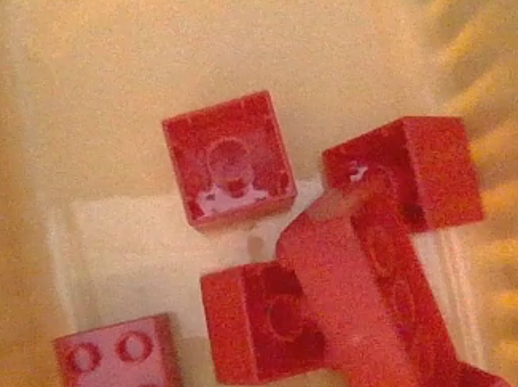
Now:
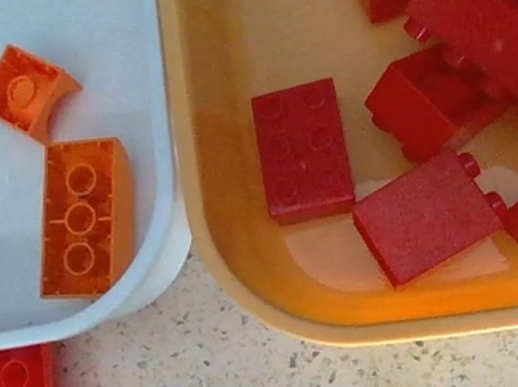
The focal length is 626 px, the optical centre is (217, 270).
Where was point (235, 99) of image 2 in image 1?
[38, 321]
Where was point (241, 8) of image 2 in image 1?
[38, 192]
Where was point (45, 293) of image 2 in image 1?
out of view
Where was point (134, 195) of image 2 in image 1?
out of view
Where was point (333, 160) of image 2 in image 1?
out of view
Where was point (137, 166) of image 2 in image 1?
out of view
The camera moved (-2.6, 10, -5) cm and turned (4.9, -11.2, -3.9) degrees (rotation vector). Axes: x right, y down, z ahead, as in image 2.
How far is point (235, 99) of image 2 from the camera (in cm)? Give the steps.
Same point in image 1: (38, 321)
Lens distortion: small
Without the rotation = (38, 321) rotated by (-4.9, 11.2, 3.9) degrees = (159, 365)
Parallax in y = 365 - 99 = 266 px
Pixels from centre = 365 - 270 = 95 px
Depth = (focal length * move down - pixels from centre * move ahead) / parallax = (626 * 10 - 95 * (-5)) / 266 = (6260 - (-475)) / 266 = 6735 / 266 = 25.3 cm
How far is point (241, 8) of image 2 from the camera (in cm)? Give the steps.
Same point in image 1: (38, 192)
Lens distortion: small
Without the rotation = (38, 192) rotated by (-4.9, 11.2, 3.9) degrees = (169, 240)
Parallax in y = 240 - 8 = 232 px
Pixels from centre = 240 - 270 = -30 px
Depth = (focal length * move down - pixels from centre * move ahead) / parallax = (626 * 10 - (-30) * (-5)) / 232 = (6260 - 150) / 232 = 6110 / 232 = 26.3 cm
